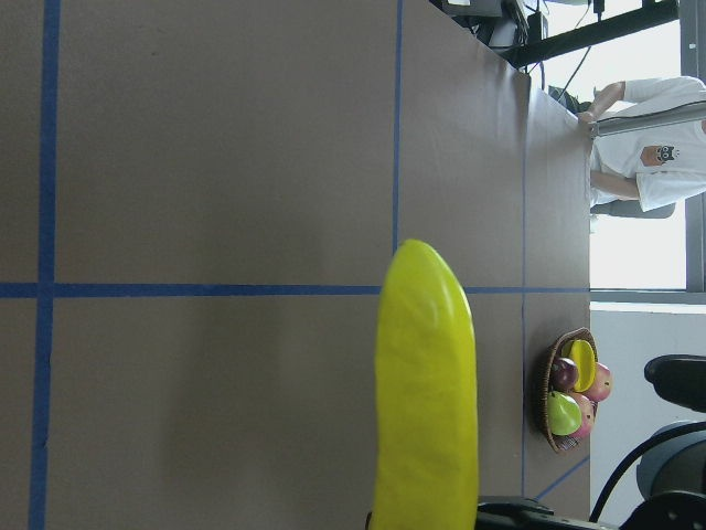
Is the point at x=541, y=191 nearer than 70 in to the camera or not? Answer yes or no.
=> yes
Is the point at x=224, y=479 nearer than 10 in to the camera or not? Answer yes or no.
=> no
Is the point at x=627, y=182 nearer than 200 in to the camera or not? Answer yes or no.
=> yes
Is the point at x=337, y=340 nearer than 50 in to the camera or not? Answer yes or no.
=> yes
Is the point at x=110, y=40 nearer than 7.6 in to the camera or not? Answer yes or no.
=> no
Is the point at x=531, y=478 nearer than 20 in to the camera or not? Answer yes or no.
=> no
